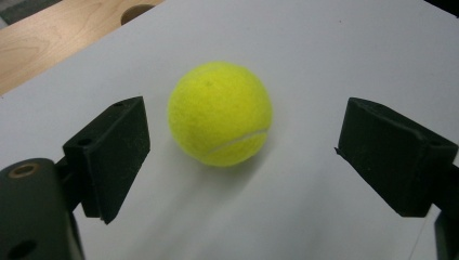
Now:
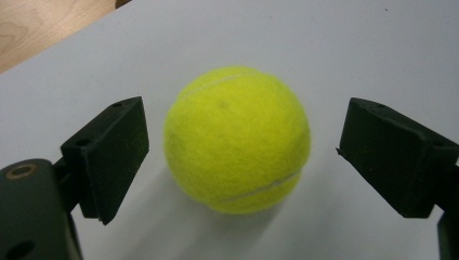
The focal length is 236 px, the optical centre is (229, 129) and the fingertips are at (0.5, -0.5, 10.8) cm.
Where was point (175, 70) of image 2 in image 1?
[173, 71]
